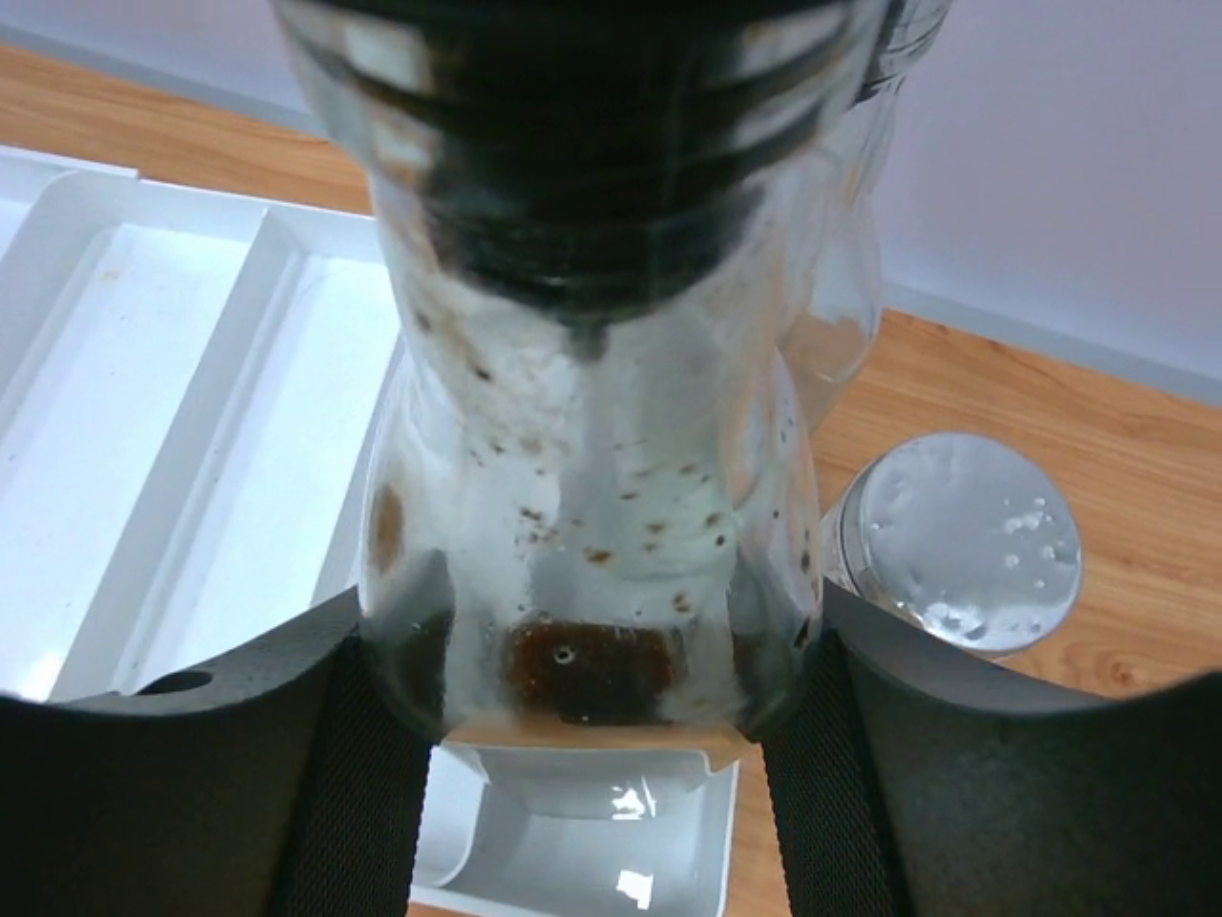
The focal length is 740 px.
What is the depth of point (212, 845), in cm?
6.1
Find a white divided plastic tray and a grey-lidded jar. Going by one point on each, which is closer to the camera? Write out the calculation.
White divided plastic tray: pixel (201, 348), depth ≈ 35.2 cm
Grey-lidded jar: pixel (951, 533), depth ≈ 18.0 cm
Depths: 18.0 < 35.2
Closer to the camera: grey-lidded jar
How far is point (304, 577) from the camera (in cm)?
31.2
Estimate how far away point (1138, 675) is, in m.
0.316
